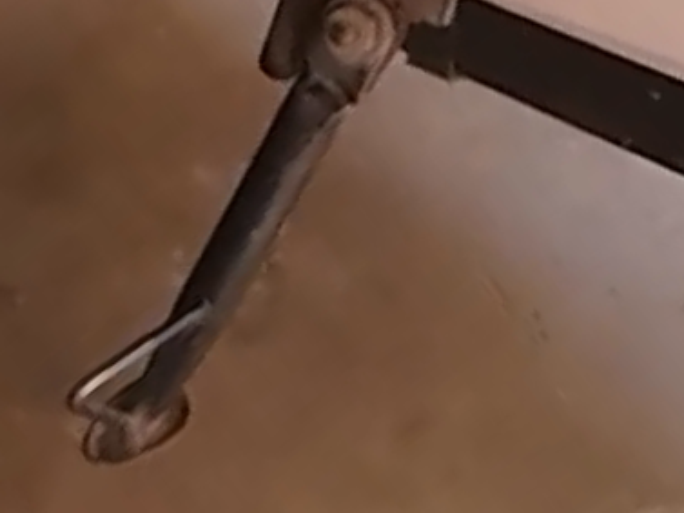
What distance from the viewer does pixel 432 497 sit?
0.586 metres

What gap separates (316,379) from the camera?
0.599m

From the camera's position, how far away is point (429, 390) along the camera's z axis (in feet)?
1.999

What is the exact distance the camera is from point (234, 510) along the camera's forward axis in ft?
1.849

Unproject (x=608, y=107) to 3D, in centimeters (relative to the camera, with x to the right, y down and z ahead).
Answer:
(9.8, -5.5, 47.5)

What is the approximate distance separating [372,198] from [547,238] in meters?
0.091

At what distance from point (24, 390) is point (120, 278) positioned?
7.5 cm

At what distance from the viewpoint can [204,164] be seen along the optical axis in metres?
0.659

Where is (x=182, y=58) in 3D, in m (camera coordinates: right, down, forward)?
(-0.088, -0.108, 0.677)

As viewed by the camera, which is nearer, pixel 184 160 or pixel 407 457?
pixel 407 457

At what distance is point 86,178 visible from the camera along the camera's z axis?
25.19 inches

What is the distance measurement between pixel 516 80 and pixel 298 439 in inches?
7.85

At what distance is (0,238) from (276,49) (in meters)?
0.249

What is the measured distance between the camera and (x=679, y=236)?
0.651 metres

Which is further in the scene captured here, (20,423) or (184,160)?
(184,160)

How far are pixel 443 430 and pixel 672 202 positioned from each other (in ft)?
0.565

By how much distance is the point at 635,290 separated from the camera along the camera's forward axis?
0.641 m

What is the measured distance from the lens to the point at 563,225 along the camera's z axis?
0.650 meters

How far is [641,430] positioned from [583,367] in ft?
0.133

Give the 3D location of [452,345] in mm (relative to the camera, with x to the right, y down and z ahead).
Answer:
(54, 44, 620)
